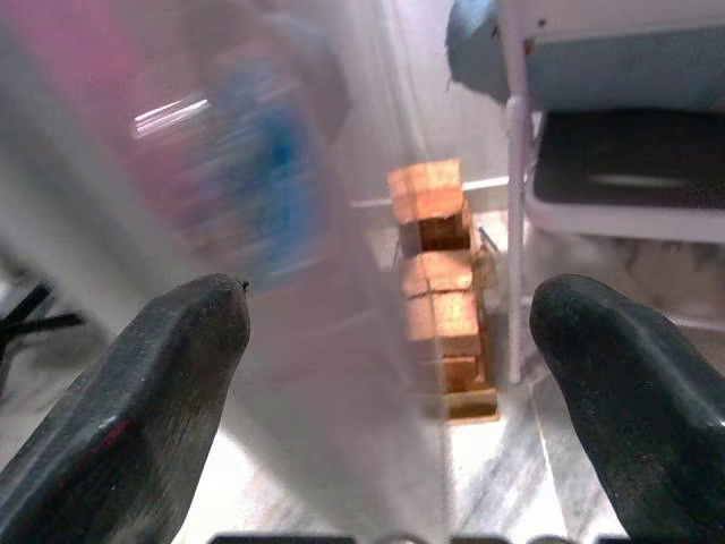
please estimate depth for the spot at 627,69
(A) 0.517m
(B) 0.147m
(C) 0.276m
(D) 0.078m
A

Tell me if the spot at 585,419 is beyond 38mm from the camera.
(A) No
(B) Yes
B

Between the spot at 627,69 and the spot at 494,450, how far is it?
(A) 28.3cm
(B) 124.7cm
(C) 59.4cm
C

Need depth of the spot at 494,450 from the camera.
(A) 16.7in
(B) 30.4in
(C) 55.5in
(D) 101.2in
B

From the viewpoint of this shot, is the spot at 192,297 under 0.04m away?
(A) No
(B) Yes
A

